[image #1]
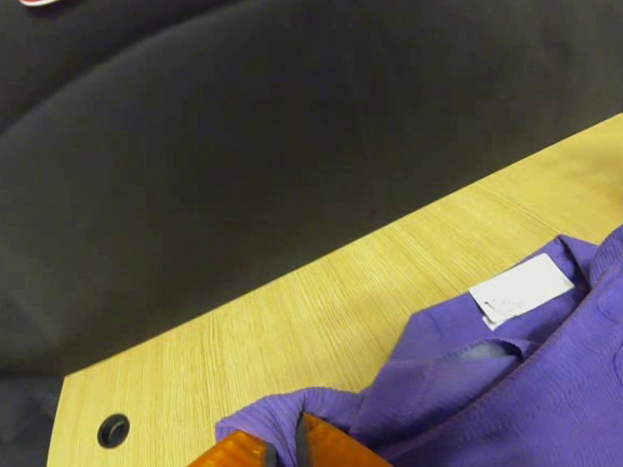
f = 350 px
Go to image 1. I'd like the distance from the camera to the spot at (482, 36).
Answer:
Relative to the camera, the spot at (482, 36) sits at a depth of 26.4 cm.
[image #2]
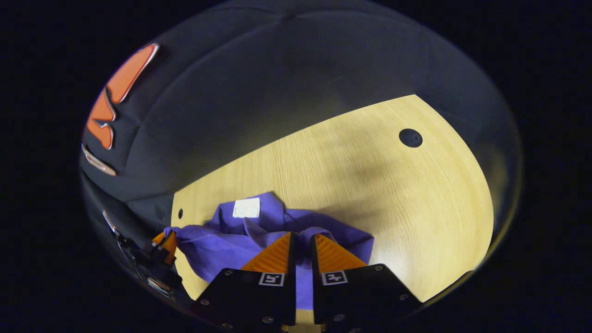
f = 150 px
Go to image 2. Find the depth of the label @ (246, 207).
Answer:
From where the picture was taken, the label @ (246, 207) is about 32.4 cm away.
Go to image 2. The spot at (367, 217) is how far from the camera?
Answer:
The spot at (367, 217) appears at a camera distance of 22.0 cm.
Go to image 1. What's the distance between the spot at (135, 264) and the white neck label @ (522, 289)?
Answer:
The estimated distance from the white neck label @ (522, 289) to the spot at (135, 264) is 37.0 cm.
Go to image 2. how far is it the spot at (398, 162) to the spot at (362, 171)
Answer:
The estimated distance from the spot at (362, 171) to the spot at (398, 162) is 7.8 cm.
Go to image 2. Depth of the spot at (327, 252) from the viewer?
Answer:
The camera is separated from the spot at (327, 252) by 9.9 cm.
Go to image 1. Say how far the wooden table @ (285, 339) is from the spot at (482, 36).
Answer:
The Euclidean distance from the wooden table @ (285, 339) to the spot at (482, 36) measures 41.8 cm.
